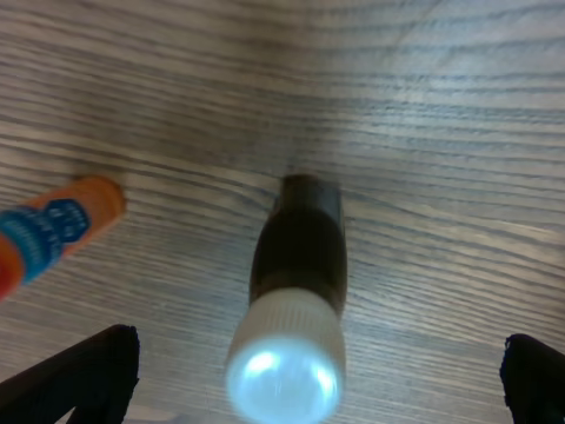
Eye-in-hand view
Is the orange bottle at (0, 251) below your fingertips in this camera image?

no

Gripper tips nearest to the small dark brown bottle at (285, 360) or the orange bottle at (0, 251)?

small dark brown bottle

